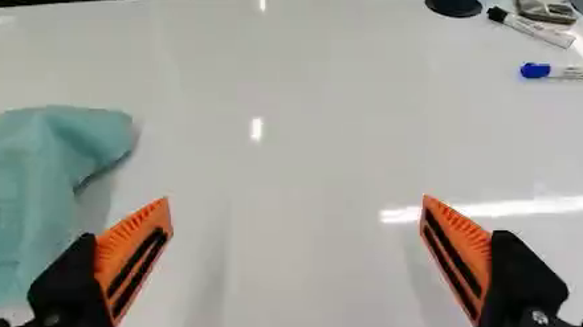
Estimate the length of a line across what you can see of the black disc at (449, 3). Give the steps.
True size: about 8.8 cm
Edge pixels: (425, 3), (480, 3)
Size in pixels = 480 - 425 = 55 px
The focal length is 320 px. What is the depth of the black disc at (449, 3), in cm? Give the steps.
Depth = focal length * true size / size in pixels = 320 * 8.8 / 55 = 51.2 cm
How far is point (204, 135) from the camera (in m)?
0.333
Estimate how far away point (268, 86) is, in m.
0.387
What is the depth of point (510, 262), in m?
0.117
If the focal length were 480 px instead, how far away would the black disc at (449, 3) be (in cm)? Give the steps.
Depth = focal length * true size / size in pixels = 480 * 8.8 / 55 = 76.8 cm
